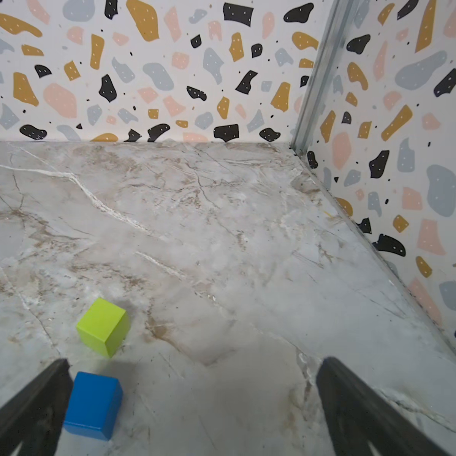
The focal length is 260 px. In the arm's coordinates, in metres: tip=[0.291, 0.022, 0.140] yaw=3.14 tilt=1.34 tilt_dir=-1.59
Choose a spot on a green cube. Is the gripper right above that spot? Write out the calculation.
Green cube: at (103, 326)
Where the gripper would land: (184, 455)
Offset right in the image ≈ -0.066 m
Offset up in the image ≈ 0.070 m
Image right, in the arm's axes = (cos(yaw), sin(yaw)) = (cos(3.14), sin(3.14)) = (-1.000, 0.002)
Image up, in the arm's axes = (-sin(yaw), cos(yaw)) = (-0.002, -1.000)
Move = offset right × image right + offset up × image up = -0.066 × (-1.000, 0.002) + 0.070 × (-0.002, -1.000) = (0.066, -0.070) m
Target = tip + move = (0.291, 0.022) + (0.066, -0.070) = (0.357, -0.048) m
Length of the move = √(0.066² + (-0.070)²) = 0.096 m
Lined up (within 0.02 m)? 0.096 ≥ 0.02, so no
